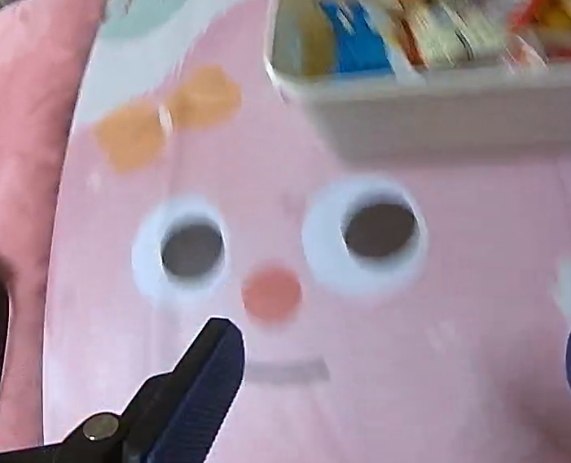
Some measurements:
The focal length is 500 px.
Query: Please verify whether the lens is less than 9.5 in from the surface at [37, 211].
Result: No.
Query: Which object has the greater depth, the white bin at [533, 113] or the surface at [166, 453]? Write can't see it for anything that's not in the picture.
Result: Of the white bin at [533, 113] and the surface at [166, 453], the camera is farther from the white bin at [533, 113].
Query: Which is the closer of the two, the surface at [526, 50] or the surface at [17, 164]?
Result: Between the surface at [17, 164] and the surface at [526, 50], the nearer to the camera turns out to be the surface at [526, 50].
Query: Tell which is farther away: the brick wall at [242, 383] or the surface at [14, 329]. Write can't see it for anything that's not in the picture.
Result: can't see it
